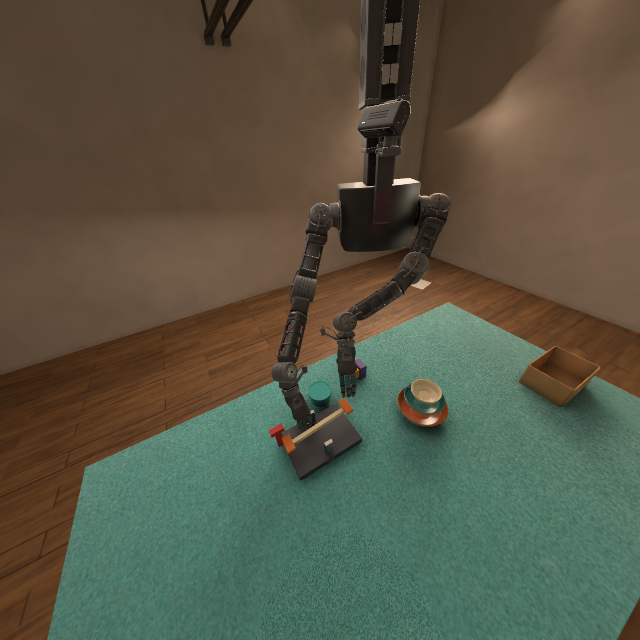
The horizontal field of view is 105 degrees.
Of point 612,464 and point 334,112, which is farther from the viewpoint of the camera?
point 334,112

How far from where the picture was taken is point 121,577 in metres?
0.674

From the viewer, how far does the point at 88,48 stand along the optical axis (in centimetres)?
178.8

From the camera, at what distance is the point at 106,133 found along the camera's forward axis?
6.656 feet

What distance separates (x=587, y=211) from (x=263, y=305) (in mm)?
3510

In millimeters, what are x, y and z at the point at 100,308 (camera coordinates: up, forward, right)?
(122, 2604, -2326)

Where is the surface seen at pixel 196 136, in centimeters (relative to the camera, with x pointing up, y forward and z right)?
(172.5, 231.0, -116.1)

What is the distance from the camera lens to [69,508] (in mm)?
1476

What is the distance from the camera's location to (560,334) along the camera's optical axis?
2387 mm

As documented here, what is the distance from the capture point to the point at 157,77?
79.36 inches

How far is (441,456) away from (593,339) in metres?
2.590

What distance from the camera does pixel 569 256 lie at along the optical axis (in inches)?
101.43

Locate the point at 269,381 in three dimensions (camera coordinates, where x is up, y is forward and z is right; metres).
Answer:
(-0.541, 2.163, -0.445)

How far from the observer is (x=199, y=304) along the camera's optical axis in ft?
10.162

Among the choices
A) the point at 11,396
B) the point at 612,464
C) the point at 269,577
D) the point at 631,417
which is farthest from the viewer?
the point at 11,396

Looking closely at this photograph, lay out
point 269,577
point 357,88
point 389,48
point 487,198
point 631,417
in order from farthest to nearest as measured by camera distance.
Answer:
point 487,198, point 357,88, point 631,417, point 389,48, point 269,577

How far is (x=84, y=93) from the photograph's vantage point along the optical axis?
1.877 metres

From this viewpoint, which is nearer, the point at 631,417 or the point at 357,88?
the point at 631,417

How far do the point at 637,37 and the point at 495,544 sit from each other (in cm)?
350.8

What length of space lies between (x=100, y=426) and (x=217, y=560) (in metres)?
1.886

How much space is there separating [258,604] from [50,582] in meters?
1.456

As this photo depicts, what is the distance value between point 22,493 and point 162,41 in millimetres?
3384

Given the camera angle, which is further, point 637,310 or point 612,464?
point 637,310
